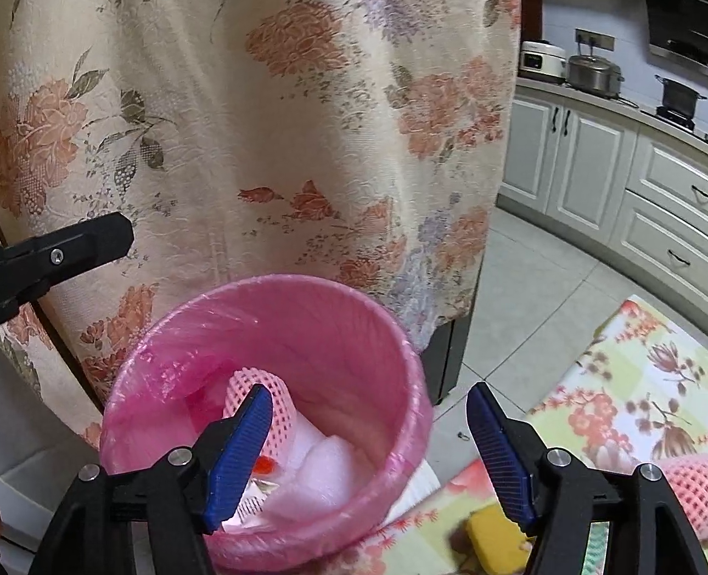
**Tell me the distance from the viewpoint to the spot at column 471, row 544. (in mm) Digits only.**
174

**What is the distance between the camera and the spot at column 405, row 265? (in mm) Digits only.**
423

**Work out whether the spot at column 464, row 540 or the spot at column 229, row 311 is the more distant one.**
spot at column 229, row 311

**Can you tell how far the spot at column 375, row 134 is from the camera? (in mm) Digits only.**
297

